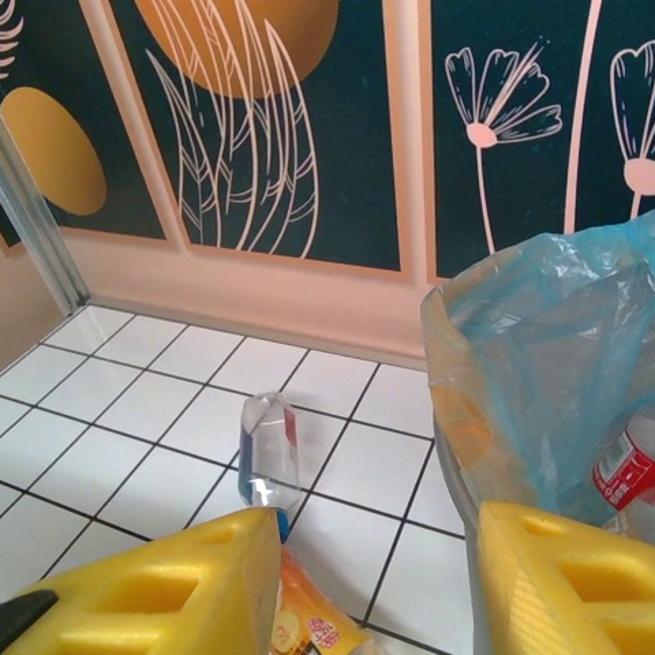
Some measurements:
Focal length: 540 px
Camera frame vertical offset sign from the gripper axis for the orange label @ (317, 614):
Down.
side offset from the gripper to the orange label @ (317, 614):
Left: 4 cm.
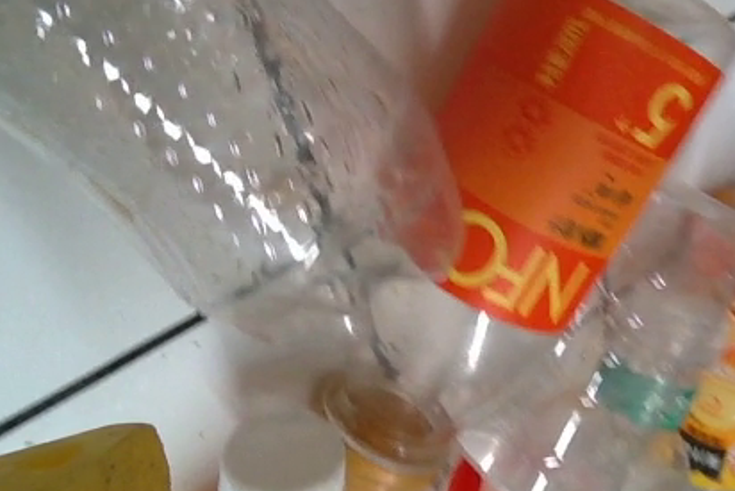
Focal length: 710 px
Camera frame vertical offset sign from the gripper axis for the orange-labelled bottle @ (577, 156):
Up.
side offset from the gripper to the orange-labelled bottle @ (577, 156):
Right: 2 cm.
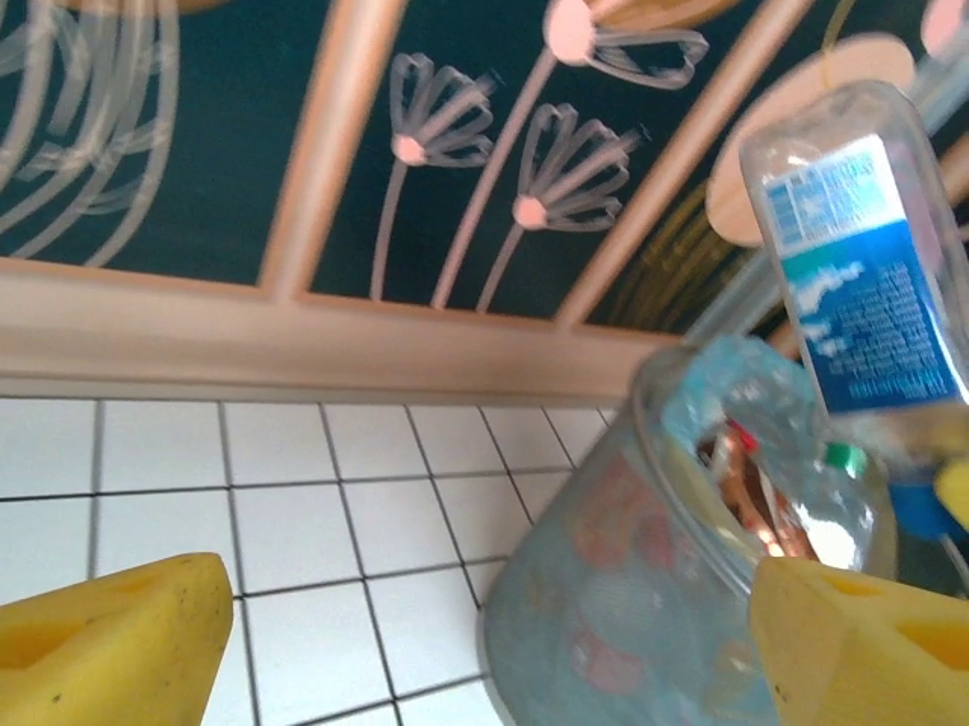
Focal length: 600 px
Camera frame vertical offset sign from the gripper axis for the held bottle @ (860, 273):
Up.
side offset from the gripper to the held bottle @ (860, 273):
Right: 13 cm.
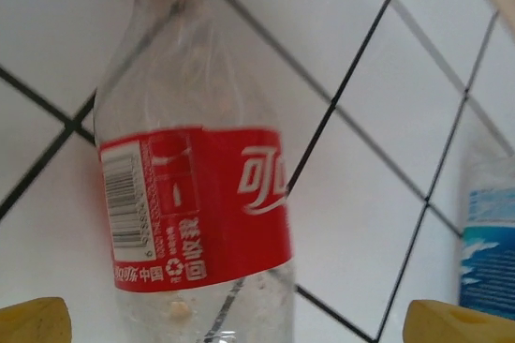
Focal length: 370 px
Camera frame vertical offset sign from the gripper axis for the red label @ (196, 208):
Up.
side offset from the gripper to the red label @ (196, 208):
Left: 1 cm.
